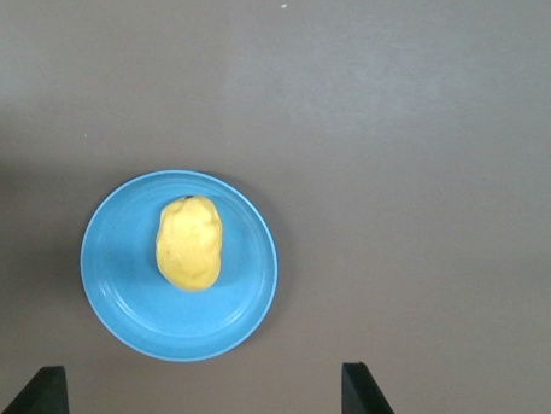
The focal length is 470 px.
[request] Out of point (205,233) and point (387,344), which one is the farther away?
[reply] point (387,344)
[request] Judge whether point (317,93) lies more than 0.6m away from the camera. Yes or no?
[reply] no
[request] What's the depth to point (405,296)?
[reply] about 0.489m
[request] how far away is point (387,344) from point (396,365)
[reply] about 0.025m
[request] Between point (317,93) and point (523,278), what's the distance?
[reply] about 0.278m
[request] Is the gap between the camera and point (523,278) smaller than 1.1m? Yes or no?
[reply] yes
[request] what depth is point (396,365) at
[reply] about 0.502m
